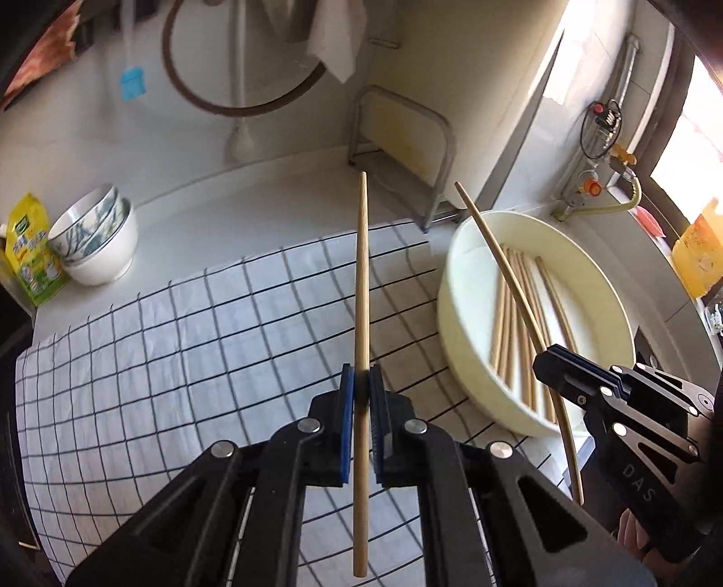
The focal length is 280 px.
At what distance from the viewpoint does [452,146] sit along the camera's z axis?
270 millimetres

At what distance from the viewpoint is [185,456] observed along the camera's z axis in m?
0.185

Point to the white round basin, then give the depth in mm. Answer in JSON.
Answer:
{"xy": [445, 316], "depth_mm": 245}

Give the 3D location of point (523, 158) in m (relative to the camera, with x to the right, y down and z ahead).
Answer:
(0.225, -0.198, 0.295)

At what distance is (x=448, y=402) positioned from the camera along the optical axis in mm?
247

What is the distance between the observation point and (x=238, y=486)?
0.203 ft

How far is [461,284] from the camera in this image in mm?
303

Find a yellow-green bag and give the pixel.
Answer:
(32, 253)

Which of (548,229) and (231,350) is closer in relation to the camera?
(231,350)

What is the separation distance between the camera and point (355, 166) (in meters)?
0.466

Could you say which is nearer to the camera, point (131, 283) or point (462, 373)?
point (462, 373)

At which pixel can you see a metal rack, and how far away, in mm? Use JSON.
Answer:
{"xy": [407, 149], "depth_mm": 341}

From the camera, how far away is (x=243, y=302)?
0.281m

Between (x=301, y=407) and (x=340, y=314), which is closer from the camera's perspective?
(x=301, y=407)

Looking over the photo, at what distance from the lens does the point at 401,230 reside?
0.339m

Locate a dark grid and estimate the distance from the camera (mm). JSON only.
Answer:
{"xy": [181, 339], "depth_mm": 248}

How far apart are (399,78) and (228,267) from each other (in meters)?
0.345

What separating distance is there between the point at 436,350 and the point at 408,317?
4.7cm

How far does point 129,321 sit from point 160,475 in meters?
0.175

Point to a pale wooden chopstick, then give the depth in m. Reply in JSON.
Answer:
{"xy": [362, 271], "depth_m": 0.147}

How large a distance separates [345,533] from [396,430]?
0.179m

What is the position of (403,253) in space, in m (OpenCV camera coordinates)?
(0.052, -0.059, 0.329)
